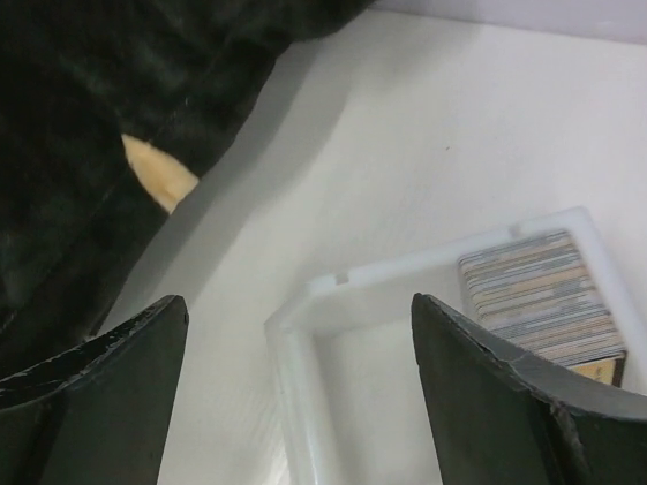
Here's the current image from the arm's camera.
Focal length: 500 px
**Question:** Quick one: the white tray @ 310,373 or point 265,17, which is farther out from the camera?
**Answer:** It would be point 265,17.

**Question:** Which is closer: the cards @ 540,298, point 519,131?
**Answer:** I'd say the cards @ 540,298.

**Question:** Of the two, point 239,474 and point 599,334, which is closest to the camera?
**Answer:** Point 599,334 is the nearer one.

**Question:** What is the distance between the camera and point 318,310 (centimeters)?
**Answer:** Somewhere near 27.6 cm.

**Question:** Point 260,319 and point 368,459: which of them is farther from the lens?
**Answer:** Point 260,319, it's more distant.

